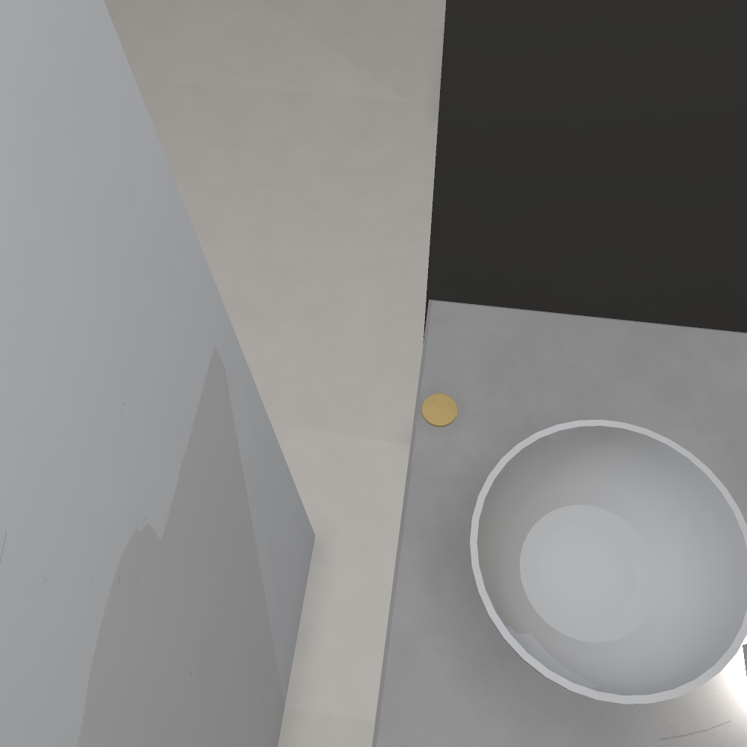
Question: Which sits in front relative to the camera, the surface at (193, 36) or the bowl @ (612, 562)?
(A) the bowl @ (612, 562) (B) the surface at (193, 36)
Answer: (A) the bowl @ (612, 562)

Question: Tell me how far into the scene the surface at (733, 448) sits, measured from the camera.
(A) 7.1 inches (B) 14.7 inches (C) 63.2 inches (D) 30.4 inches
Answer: (B) 14.7 inches

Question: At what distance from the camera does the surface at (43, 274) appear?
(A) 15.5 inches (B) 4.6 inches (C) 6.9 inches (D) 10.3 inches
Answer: (D) 10.3 inches

